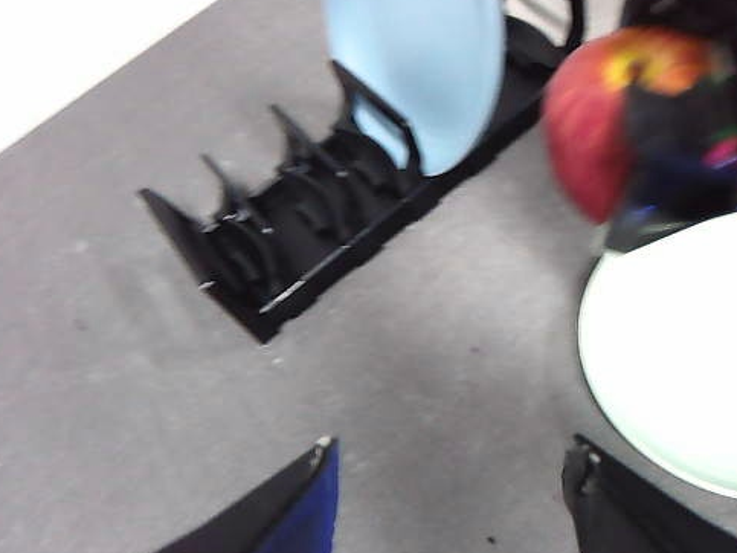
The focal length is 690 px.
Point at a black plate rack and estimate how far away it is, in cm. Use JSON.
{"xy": [278, 242], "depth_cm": 53.3}
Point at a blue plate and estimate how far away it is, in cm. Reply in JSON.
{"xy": [414, 17], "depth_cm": 49.5}
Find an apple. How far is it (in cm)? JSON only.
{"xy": [583, 106], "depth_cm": 26.0}
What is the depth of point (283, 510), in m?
0.100
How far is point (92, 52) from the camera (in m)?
0.707
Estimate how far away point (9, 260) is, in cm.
62.0
